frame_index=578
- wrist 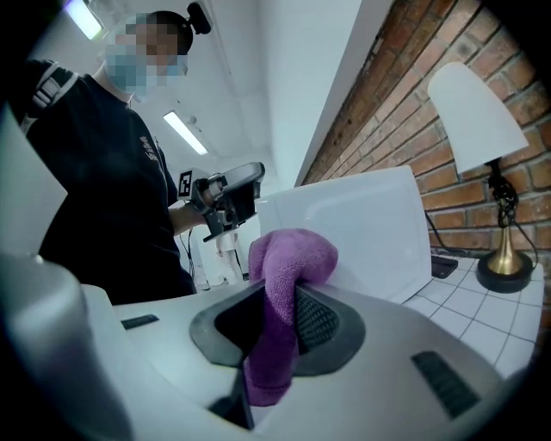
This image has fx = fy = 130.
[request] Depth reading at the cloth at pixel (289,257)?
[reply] 101 mm.
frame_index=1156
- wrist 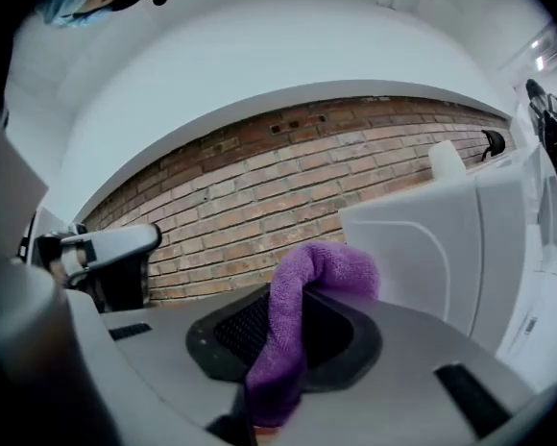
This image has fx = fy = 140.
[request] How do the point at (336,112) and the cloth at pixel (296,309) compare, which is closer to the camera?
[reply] The cloth at pixel (296,309).
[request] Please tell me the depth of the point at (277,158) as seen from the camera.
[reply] 513 mm.
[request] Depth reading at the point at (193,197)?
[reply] 548 mm.
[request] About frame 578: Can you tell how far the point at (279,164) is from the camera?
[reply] 2414 mm.
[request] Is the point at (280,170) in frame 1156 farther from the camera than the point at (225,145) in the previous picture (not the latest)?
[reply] No.
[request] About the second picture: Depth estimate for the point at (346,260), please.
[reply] 97 mm.
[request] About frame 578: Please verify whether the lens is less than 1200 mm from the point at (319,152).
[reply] Yes.
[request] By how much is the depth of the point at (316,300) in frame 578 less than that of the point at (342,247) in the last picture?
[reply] 31 mm.
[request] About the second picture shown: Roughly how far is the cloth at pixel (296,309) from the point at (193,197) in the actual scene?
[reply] 606 mm.
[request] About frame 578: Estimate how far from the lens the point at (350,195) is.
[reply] 167 mm.
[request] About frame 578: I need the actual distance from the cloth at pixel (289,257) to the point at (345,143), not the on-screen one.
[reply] 768 mm.
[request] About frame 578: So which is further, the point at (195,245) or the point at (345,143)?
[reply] The point at (195,245).
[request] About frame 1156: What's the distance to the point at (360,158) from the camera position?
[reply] 480 mm.
